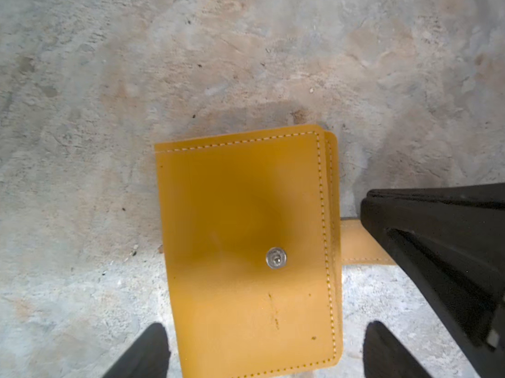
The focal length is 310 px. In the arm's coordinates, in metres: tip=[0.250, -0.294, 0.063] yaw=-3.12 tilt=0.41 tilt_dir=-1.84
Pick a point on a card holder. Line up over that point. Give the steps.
Card holder: pixel (249, 250)
Going straight down, the gripper lands at: (258, 281)
Offset right in the picture ≈ -0.003 m
Offset up in the picture ≈ 0.013 m
Picture right, in the arm's axes = (cos(yaw), sin(yaw)) = (cos(-3.12), sin(-3.12)) = (-1.000, -0.022)
Picture up, in the arm's axes = (-sin(yaw), cos(yaw)) = (0.022, -1.000)
Move = offset right · picture right + offset up · picture up = -0.003 · (-1.000, -0.022) + 0.013 · (0.022, -1.000) = (0.003, -0.013) m
Goal = tip + move = (0.250, -0.294) + (0.003, -0.013) = (0.253, -0.307) m
Distance to move = √(0.003² + (-0.013)²) = 0.013 m
Lined up already (within 0.02 m)? 0.013 < 0.02, so yes
